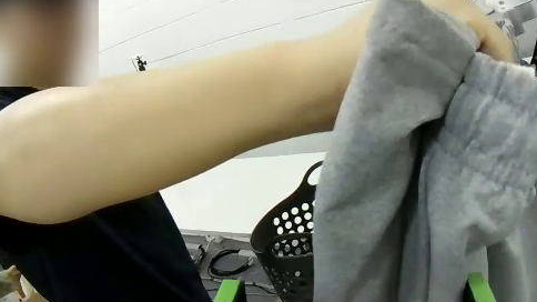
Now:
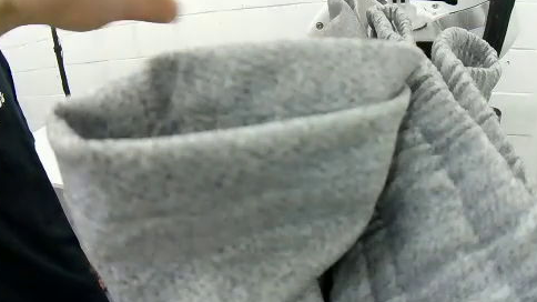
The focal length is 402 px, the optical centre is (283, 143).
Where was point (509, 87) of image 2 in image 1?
out of view
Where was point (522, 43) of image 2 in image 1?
out of view
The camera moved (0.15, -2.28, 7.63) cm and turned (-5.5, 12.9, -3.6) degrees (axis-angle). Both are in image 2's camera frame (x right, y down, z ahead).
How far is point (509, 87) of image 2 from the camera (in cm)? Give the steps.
Same point in image 1: out of view, so can't triangulate
Depth ~ 128.4 cm
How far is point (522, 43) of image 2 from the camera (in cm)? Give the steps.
Same point in image 1: out of view, so can't triangulate
Depth ~ 120.0 cm
